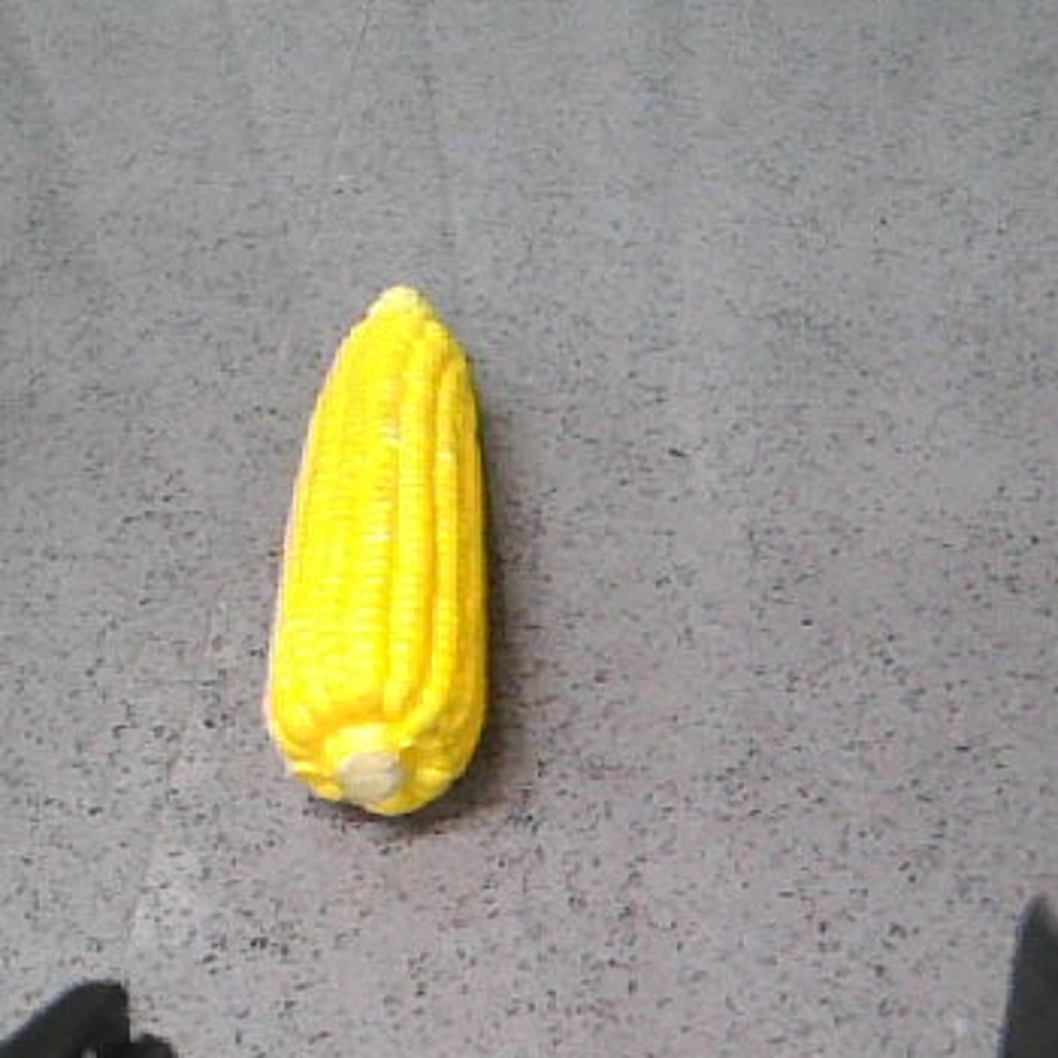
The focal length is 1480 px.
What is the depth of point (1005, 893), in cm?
32.3
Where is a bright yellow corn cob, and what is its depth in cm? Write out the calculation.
Position in the image: (379, 672)
Endpoints: (285, 540), (481, 559)
Size in the image = √((481 − 285)² + (559 − 540)²) = 197 px
True size ≈ 4.6 cm
Depth = focal length × true size / size in the image = 1480 × 4.6 / 197 = 34.6 cm
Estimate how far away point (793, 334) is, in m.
0.463
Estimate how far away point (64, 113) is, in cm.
58.5
